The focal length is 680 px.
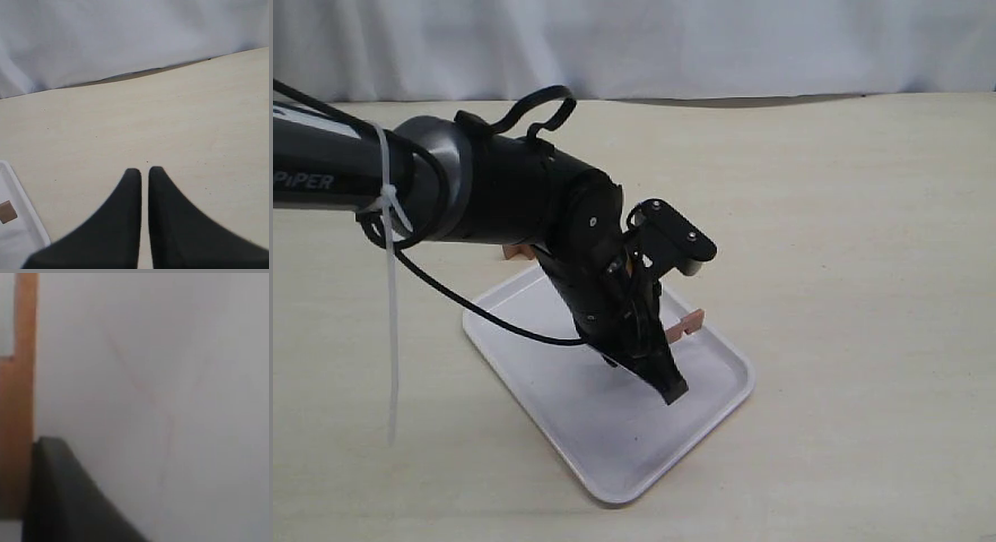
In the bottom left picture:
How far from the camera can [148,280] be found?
15.3 centimetres

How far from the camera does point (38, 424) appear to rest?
15.3cm

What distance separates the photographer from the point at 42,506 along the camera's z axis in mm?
101

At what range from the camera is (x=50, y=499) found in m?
0.095

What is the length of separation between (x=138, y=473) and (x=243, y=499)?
0.025m

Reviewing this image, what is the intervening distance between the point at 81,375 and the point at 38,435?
0.055ft

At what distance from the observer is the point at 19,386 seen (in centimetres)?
11.3

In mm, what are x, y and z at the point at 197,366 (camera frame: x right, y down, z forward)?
(14, -9, 158)

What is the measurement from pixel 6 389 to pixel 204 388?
59 millimetres

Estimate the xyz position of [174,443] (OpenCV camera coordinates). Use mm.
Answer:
(9, 8, 160)

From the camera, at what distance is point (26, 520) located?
120mm

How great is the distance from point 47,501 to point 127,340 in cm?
6.5

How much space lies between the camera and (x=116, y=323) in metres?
0.153

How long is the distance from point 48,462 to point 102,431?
2.03 inches

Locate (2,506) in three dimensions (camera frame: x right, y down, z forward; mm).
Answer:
(-23, 17, 117)

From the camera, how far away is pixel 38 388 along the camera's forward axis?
15.1 centimetres

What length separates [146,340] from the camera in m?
0.155
